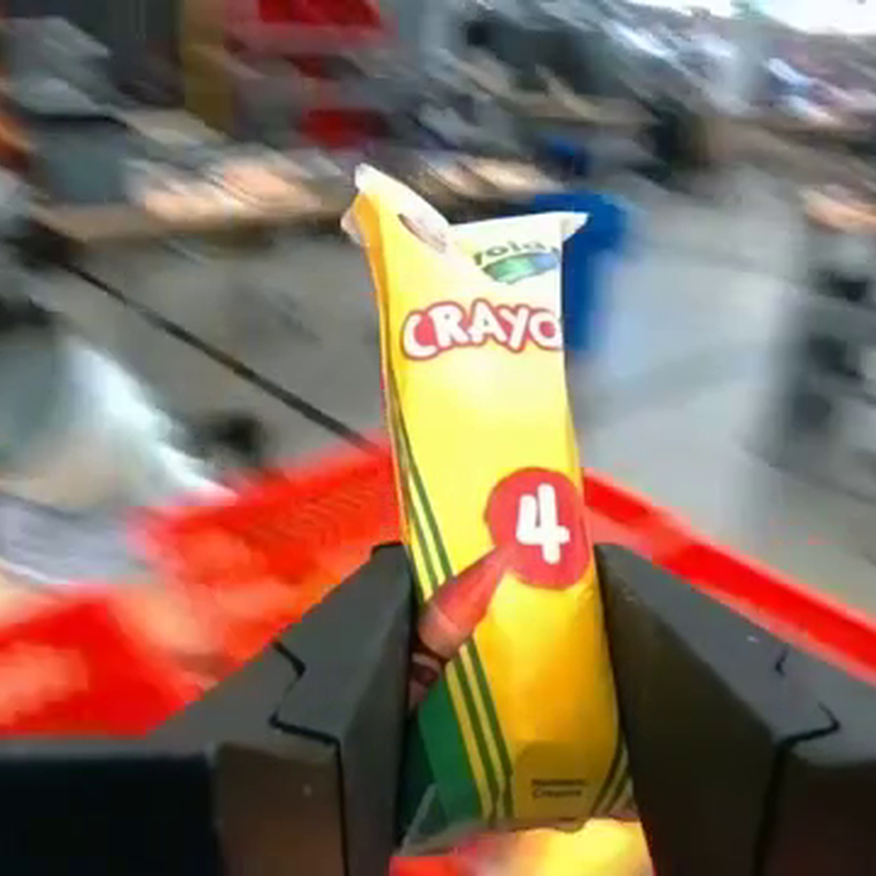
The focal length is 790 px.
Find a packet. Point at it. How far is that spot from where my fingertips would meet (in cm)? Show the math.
Where the fingertips would meet: at (497, 576), depth ≈ 10.9 cm
Packet: at (512, 765), depth ≈ 8.7 cm
Ahead = object depth − fingertip depth = 8.7 − 10.9 = -2.2 cm
Right of the fingertips ≈ 0.0 cm
Down from the fingertips ≈ 1.7 cm
Distance = √(ahead² + right² + down²) = √((-2.2)² + 0.0² + 1.7²) = 2.8 cm
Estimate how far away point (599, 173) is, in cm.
460.9
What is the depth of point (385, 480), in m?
0.314
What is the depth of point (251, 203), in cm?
226.6
